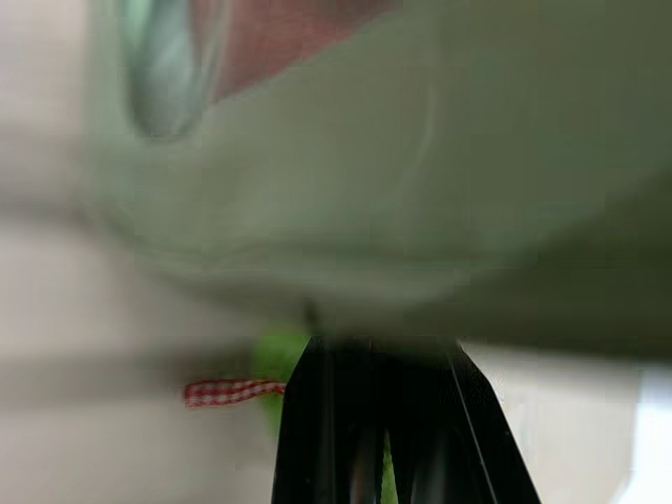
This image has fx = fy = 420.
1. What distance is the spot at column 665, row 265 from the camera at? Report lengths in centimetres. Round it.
The spot at column 665, row 265 sits about 9 cm away.
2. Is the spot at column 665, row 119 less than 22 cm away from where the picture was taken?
yes
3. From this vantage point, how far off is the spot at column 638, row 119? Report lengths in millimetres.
About 109 mm.
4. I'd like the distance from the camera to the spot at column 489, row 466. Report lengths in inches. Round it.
2 in.
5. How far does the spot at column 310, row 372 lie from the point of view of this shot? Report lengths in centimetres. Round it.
Roughly 6 cm.
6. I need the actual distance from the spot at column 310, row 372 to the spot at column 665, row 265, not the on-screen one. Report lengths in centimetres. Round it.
I'd say 9 cm.
